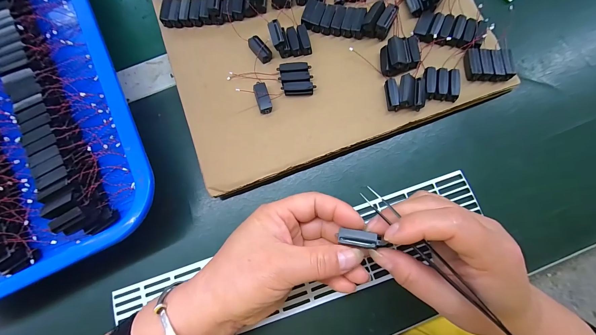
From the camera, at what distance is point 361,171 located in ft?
0.810

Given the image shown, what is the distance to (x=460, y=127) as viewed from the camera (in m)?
0.251

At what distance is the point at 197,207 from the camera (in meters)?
0.245

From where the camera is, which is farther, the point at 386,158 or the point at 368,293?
the point at 386,158

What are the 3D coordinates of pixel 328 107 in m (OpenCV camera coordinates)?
(0.028, -0.056, 0.243)

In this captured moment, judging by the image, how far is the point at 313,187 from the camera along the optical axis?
0.246m

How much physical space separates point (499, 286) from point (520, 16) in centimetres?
28.5

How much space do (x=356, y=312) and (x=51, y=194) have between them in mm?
275

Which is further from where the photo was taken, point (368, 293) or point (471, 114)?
point (471, 114)

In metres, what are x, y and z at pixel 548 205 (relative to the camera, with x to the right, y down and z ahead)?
(0.233, 0.036, 0.242)

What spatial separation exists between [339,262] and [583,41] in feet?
1.132

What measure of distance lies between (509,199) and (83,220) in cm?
37.5

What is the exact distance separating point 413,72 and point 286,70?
0.389 feet

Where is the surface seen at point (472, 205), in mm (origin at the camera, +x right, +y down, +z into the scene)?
(160, 34, 238)

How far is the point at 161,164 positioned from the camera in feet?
0.837

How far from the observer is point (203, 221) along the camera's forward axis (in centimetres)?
24.4

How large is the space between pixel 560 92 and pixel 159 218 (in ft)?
1.343

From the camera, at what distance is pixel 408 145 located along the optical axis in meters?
0.252

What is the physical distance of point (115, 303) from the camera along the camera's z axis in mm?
232

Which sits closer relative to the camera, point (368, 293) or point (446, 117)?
point (368, 293)

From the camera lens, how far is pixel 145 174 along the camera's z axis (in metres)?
0.205
